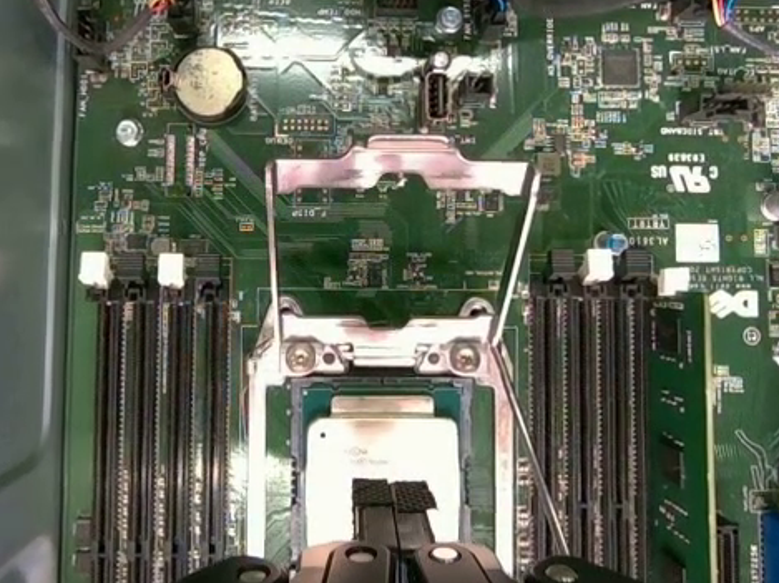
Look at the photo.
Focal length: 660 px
Operator: What would you say the width of the round silver coin battery is? A rough figure will do. Spell it out.
Robot: one inch
Operator: What's the length of the vector from the round silver coin battery near [211, 82] to the small flat square cpu near [384, 445]? A rough figure will do. Spell it out.
Robot: four inches
Operator: please estimate depth for the small flat square cpu
A rough figure will do. Spell it out.
Robot: seven inches
